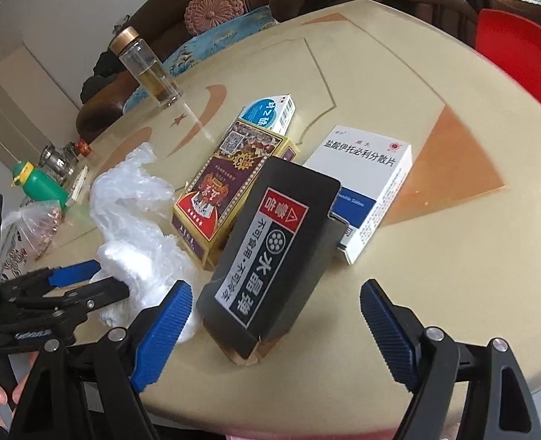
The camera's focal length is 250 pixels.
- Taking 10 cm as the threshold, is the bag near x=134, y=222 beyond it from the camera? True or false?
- True
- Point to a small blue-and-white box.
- x=270, y=115
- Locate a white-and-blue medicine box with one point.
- x=364, y=185
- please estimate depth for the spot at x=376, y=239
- 14.2 cm
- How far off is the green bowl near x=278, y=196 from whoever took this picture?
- Not visible
